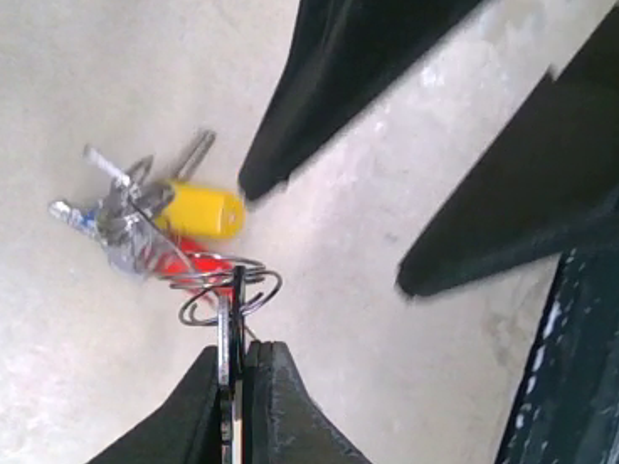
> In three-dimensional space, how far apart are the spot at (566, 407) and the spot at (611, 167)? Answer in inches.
12.1 inches
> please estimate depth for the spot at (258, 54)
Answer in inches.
13.3 inches
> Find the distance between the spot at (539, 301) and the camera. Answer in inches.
15.4 inches
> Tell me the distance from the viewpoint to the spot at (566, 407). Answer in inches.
15.6 inches
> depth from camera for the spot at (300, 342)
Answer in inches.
13.9 inches
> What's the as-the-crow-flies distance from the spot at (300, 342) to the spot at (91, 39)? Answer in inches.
6.7 inches
